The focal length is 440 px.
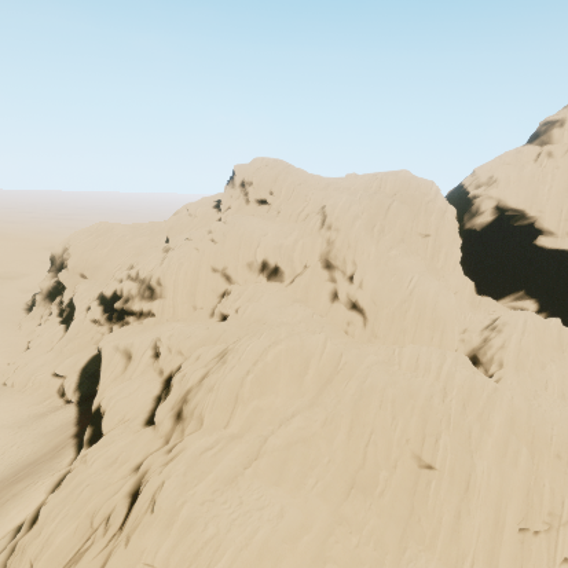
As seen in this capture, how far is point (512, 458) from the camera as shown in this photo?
30.1 metres

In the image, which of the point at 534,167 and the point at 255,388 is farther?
the point at 534,167

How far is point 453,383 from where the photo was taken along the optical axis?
32837mm

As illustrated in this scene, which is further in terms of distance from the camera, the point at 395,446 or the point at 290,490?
the point at 395,446

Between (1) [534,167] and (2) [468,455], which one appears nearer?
(2) [468,455]

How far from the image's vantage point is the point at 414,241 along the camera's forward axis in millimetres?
52122

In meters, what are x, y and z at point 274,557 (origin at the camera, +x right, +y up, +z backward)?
(-0.42, -10.84, -18.65)

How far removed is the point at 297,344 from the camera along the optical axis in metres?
29.4

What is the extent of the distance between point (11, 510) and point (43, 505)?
607cm

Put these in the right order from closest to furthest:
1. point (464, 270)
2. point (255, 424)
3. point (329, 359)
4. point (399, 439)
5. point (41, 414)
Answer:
1. point (255, 424)
2. point (399, 439)
3. point (329, 359)
4. point (41, 414)
5. point (464, 270)

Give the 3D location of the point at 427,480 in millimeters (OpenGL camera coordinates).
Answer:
(8671, -11825, -28249)

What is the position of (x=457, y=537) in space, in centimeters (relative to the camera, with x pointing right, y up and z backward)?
(965, -1399, -2626)

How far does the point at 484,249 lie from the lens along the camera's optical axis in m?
54.4

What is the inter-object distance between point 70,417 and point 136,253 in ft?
95.8

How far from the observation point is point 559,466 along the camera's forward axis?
3215cm

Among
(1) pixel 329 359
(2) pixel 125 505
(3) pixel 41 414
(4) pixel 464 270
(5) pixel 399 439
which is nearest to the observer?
(2) pixel 125 505

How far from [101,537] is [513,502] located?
78.6 feet

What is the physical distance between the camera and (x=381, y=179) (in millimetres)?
56213

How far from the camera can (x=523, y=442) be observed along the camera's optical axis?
3311 cm

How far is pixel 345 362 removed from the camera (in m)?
31.1

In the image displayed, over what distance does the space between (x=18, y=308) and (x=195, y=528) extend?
236 ft

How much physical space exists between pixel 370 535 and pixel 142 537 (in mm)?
11744

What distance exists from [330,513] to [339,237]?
2709 cm
